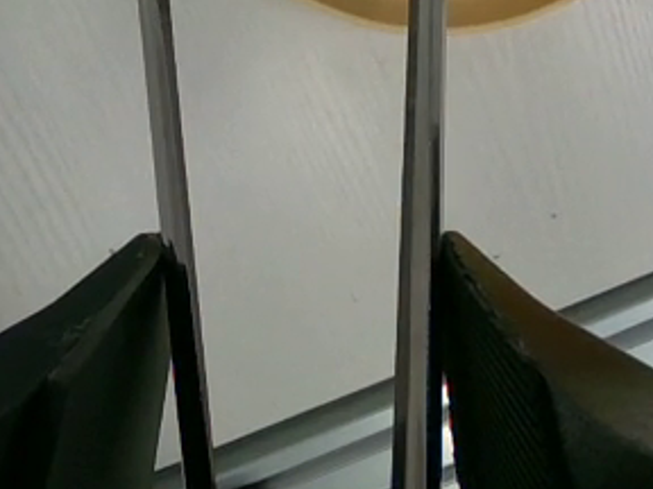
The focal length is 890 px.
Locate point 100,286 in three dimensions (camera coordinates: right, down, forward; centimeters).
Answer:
(-3.0, 0.5, 11.7)

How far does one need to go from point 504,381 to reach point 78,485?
0.153ft

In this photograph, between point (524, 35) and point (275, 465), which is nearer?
point (524, 35)

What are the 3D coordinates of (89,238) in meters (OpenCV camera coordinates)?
(-0.094, -0.002, 0.350)

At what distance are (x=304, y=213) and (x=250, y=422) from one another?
99 millimetres

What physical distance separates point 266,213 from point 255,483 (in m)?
0.128

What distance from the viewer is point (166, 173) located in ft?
1.114

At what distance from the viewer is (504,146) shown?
350 mm

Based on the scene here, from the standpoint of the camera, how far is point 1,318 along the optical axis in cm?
36.1

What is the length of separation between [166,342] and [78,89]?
0.209m

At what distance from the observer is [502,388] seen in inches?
4.03

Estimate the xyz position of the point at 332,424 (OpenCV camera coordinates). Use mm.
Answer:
(2, 77, 396)

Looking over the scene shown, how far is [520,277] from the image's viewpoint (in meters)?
0.375

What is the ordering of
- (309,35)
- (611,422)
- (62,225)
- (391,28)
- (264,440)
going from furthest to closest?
(264,440) → (62,225) → (309,35) → (391,28) → (611,422)

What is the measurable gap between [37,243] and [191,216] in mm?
62

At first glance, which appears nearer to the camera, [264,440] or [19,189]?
[19,189]

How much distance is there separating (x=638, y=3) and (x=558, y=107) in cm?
4.9

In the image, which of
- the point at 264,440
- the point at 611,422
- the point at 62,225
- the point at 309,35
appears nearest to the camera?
the point at 611,422

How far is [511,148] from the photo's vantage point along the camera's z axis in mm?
351

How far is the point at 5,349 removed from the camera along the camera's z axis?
0.313 ft

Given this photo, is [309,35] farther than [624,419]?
Yes

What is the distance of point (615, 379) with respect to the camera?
0.089m

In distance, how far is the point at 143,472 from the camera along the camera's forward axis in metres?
0.126
